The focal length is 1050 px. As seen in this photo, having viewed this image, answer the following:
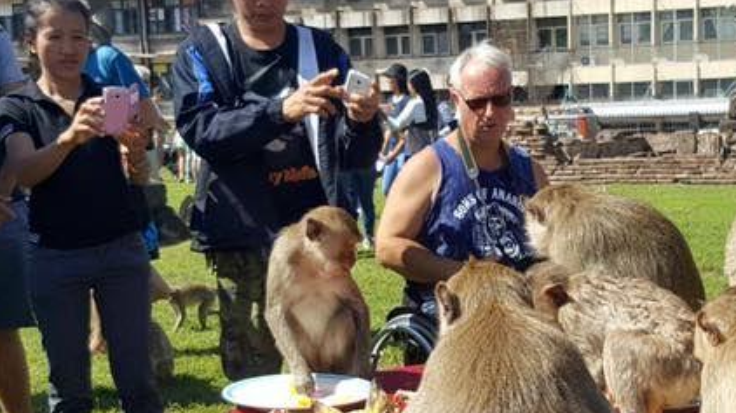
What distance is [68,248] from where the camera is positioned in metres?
4.36

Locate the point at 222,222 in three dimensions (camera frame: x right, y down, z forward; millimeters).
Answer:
(-564, 65, 4281)

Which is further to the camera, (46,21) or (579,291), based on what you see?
(46,21)

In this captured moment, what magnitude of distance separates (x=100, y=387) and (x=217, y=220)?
392 centimetres

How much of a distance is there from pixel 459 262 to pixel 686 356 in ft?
4.19

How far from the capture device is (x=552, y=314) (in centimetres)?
268

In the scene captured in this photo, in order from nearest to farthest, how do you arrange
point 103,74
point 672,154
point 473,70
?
point 473,70 < point 103,74 < point 672,154

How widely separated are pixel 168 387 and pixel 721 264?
6360 mm

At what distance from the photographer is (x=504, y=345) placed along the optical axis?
2185mm

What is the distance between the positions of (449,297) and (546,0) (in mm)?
50807

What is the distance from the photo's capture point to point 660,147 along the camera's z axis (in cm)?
2630

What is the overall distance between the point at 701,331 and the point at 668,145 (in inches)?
964

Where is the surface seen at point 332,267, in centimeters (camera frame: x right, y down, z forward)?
(-13, 23, 400)

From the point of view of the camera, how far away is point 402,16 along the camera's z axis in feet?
176

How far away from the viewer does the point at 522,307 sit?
2.50m

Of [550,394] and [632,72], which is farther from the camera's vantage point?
[632,72]

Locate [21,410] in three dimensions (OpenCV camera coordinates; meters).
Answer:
(-1.85, 1.11, 5.98)

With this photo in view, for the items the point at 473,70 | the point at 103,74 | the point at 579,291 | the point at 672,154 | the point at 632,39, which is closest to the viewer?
the point at 579,291

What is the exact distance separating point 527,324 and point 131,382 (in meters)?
2.52

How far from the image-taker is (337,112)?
3975mm

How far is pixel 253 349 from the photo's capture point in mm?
4428

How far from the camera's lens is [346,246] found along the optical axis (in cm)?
398

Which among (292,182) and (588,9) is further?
(588,9)
